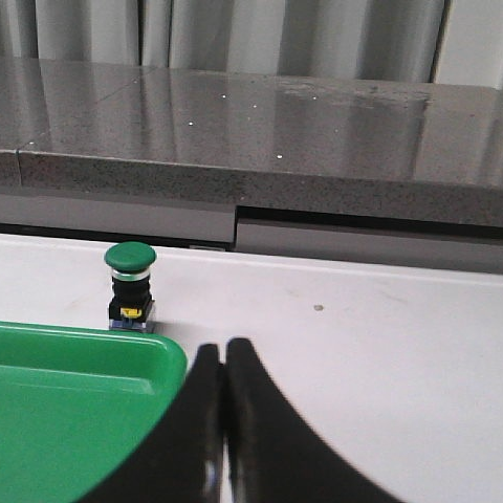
Question: Would the hand remain short of the green tray near [7, 411] following a 40 cm forward move along its axis?
Options: Yes | No
Answer: No

Question: How far across, left or right, is the green button near [131, 256] from the jaws?
Options: right 7.1 cm | left 7.1 cm
Answer: left 7.1 cm

Question: Robot, how far forward along the tool axis is the green button near [131, 256] from your fingertips?
Options: 12.5 cm | 36.3 cm | 25.5 cm | 17.9 cm
Answer: 25.5 cm

Question: Move the jaws to point at the green tray near [7, 411]: how far each way?
Options: right 14.3 cm, up 15.3 cm | left 14.3 cm, down 15.3 cm | right 14.3 cm, down 15.3 cm | left 14.3 cm, up 15.3 cm
Answer: left 14.3 cm, down 15.3 cm

